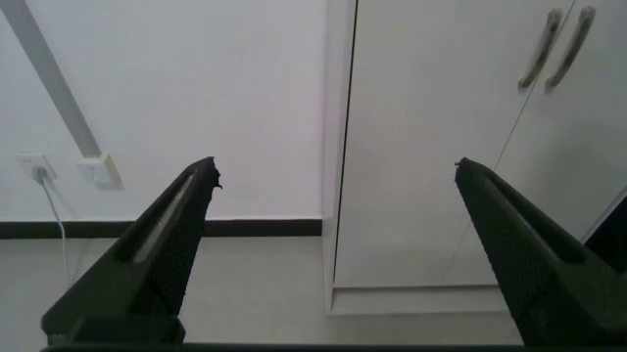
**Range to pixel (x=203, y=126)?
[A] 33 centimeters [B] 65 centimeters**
[B] 65 centimeters

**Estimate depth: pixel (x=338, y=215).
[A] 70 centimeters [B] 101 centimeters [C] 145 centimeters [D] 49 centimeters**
[D] 49 centimeters

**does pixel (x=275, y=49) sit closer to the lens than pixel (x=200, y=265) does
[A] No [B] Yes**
[B] Yes

